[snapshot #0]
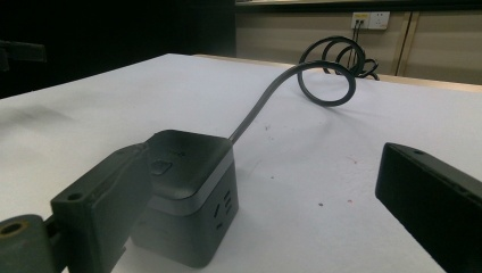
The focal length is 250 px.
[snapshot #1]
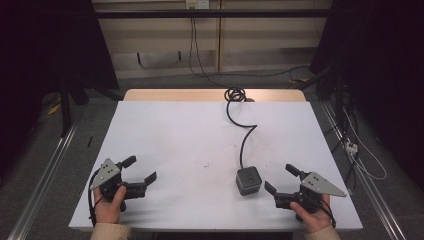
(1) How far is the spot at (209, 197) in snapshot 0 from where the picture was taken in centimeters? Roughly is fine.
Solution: around 13 cm
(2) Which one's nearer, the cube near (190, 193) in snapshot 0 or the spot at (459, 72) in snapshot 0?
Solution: the cube near (190, 193) in snapshot 0
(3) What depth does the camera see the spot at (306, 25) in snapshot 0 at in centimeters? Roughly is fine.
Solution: around 148 cm
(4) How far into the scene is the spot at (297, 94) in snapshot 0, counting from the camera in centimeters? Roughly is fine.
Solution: around 36 cm
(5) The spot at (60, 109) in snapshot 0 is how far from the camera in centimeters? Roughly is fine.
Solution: around 38 cm
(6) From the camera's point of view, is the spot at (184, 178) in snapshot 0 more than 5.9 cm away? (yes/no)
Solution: yes
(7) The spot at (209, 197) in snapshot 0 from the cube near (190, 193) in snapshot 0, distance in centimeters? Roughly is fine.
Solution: around 2 cm
